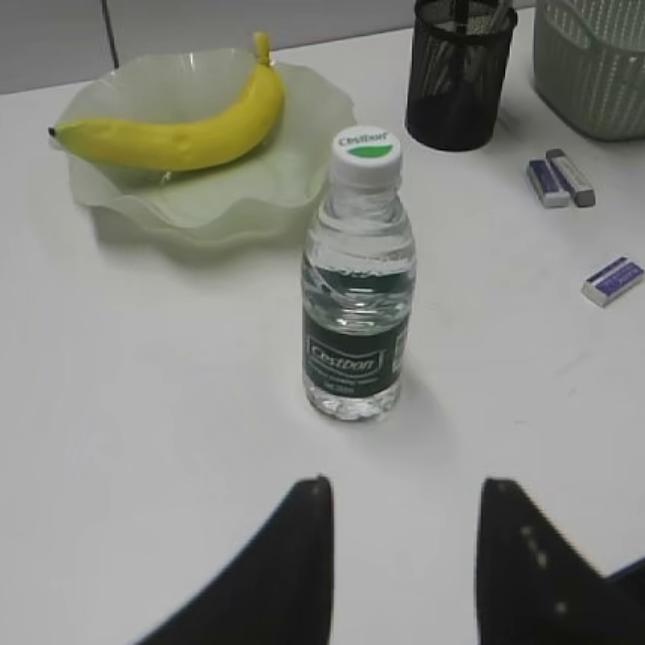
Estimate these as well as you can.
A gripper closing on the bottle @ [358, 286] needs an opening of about 56 mm.
